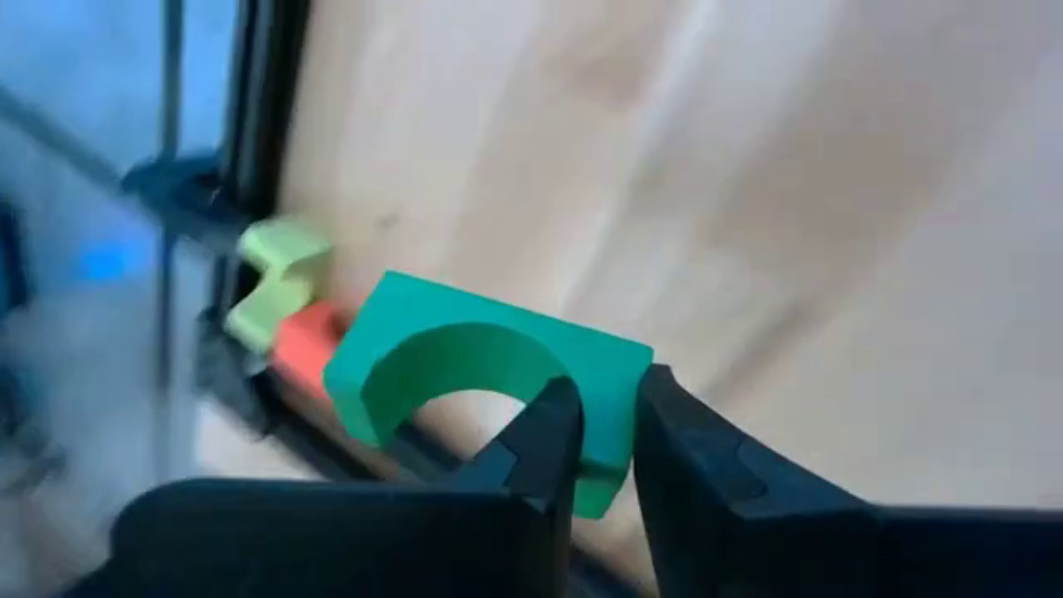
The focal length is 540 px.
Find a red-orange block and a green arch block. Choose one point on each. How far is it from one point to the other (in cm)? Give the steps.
Red-orange block: at (311, 329), depth ~ 27.0 cm
Green arch block: at (437, 341), depth ~ 11.0 cm
Difference in the image plane ~ 9.3 cm
Depth difference = 27.0 - 11.0 = 16.0 cm
Straight-line distance = sqrt(difference in the image plane**2 + depth difference**2) = sqrt(9.3**2 + 16.0**2) = 18.5 cm
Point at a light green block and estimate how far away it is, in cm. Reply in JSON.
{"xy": [286, 249], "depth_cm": 26.0}
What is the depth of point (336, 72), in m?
0.241
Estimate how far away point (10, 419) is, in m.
3.238
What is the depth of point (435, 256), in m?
0.255
